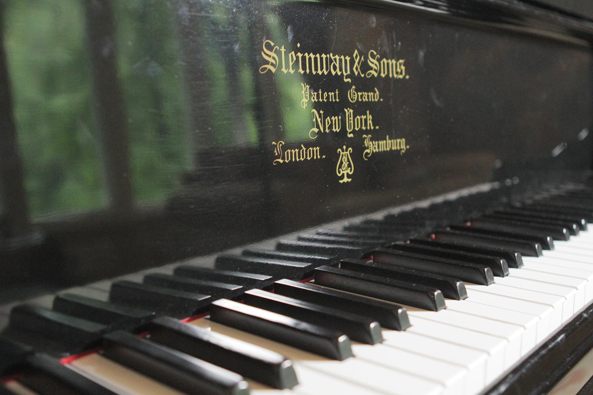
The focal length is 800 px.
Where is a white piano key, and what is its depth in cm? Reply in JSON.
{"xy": [477, 326], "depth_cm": 37.9}
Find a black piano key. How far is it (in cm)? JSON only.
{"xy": [225, 352], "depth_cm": 34.7}
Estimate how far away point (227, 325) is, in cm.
39.6
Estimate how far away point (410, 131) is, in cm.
55.3
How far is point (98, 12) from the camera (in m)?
0.367
